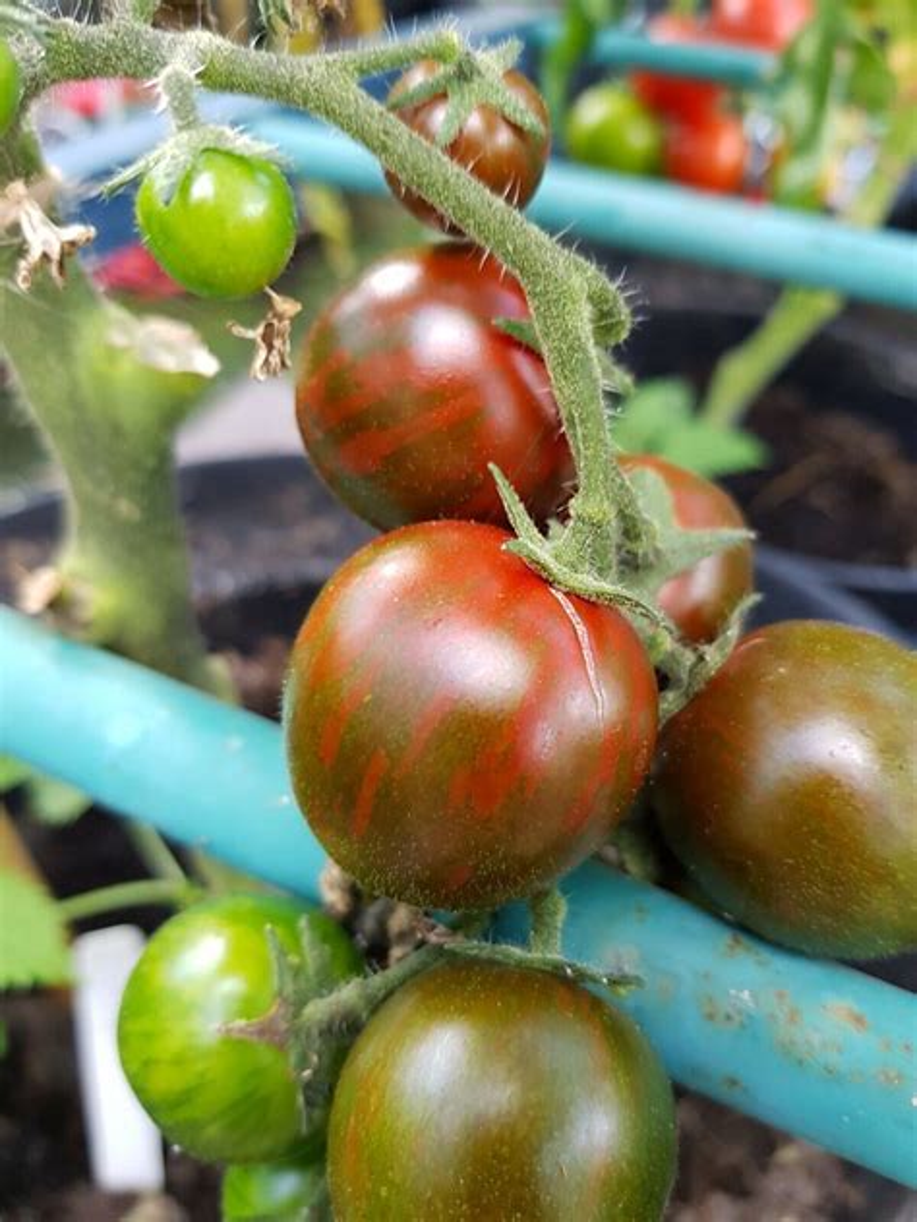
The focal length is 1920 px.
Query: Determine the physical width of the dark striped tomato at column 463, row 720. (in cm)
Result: 4.0 centimeters
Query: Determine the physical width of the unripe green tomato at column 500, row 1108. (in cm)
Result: 3.8 centimeters
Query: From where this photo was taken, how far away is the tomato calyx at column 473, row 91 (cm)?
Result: 22.2 centimeters
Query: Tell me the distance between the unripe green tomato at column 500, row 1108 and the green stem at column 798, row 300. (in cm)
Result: 36.5 centimeters
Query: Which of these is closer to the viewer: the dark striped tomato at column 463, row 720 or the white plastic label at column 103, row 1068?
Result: the dark striped tomato
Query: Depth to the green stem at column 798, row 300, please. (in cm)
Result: 53.8 centimeters
